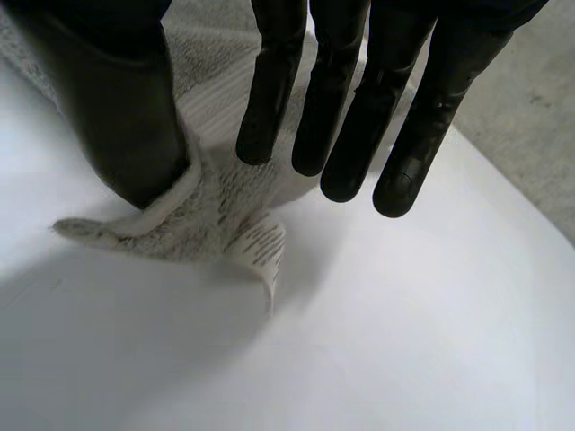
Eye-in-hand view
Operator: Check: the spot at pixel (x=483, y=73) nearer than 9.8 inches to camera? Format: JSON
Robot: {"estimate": false}
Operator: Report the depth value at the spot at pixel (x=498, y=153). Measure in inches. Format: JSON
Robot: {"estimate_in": 22.8}
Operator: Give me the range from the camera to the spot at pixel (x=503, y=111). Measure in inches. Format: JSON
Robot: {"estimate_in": 21.8}
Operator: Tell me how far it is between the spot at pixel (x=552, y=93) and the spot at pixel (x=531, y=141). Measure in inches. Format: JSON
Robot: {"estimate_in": 2.8}
